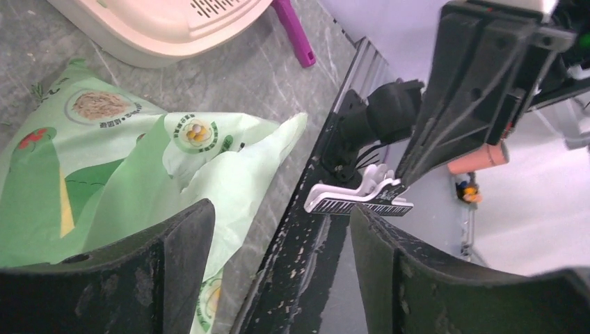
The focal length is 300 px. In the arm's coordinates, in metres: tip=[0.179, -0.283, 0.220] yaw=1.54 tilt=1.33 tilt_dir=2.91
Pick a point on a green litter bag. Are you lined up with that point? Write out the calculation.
Green litter bag: pixel (111, 163)
Where the gripper would land if it went straight down: (156, 244)
Gap right in the picture ≈ -0.064 m
Gap up in the picture ≈ 0.041 m
Picture right, in the arm's axes = (cos(yaw), sin(yaw)) = (cos(1.54), sin(1.54)) = (0.031, 1.000)
Picture up, in the arm's axes = (-sin(yaw), cos(yaw)) = (-1.000, 0.031)
Move = gap right · picture right + gap up · picture up = -0.064 · (0.031, 1.000) + 0.041 · (-1.000, 0.031) = (-0.043, -0.063) m
Target = tip + move = (0.179, -0.283) + (-0.043, -0.063) = (0.136, -0.346) m
Distance to move = √((-0.043)² + (-0.063)²) = 0.076 m
Lined up (within 0.02 m)? 0.076 ≥ 0.02, so no
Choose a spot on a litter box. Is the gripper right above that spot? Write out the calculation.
Litter box: pixel (152, 33)
Where the gripper would land if it went straight down: (156, 244)
Gap right in the picture ≈ -0.058 m
Gap up in the picture ≈ 0.171 m
Picture right, in the arm's axes = (cos(yaw), sin(yaw)) = (cos(1.54), sin(1.54)) = (0.031, 1.000)
Picture up, in the arm's axes = (-sin(yaw), cos(yaw)) = (-1.000, 0.031)
Move = gap right · picture right + gap up · picture up = -0.058 · (0.031, 1.000) + 0.171 · (-1.000, 0.031) = (-0.173, -0.053) m
Target = tip + move = (0.179, -0.283) + (-0.173, -0.053) = (0.006, -0.336) m
Distance to move = √((-0.173)² + (-0.053)²) = 0.181 m
Lined up (within 0.02 m)? 0.181 ≥ 0.02, so no
